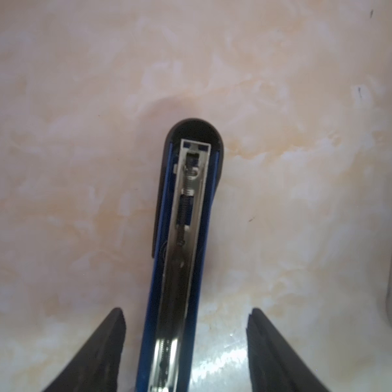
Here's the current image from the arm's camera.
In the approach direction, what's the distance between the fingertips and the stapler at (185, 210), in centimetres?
Roughly 2.3 cm ahead of the tips.

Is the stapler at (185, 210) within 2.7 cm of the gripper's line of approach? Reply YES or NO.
NO.

